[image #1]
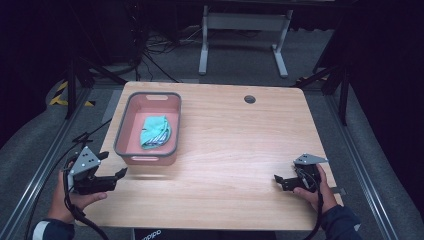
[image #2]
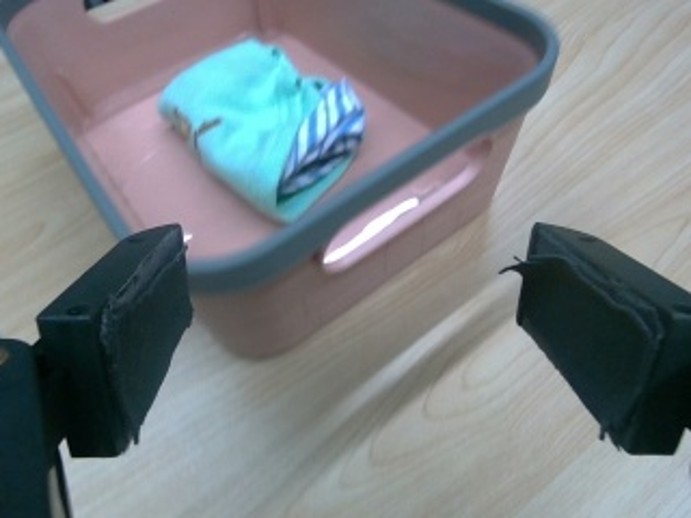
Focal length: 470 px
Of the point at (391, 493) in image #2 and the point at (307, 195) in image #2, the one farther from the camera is the point at (307, 195) in image #2.
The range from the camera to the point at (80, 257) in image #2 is 0.259 m.
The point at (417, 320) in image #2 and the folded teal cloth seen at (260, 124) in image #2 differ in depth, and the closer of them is the point at (417, 320) in image #2.
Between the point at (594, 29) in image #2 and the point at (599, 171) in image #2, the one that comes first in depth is the point at (599, 171) in image #2.
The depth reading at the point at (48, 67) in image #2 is 0.289 m.
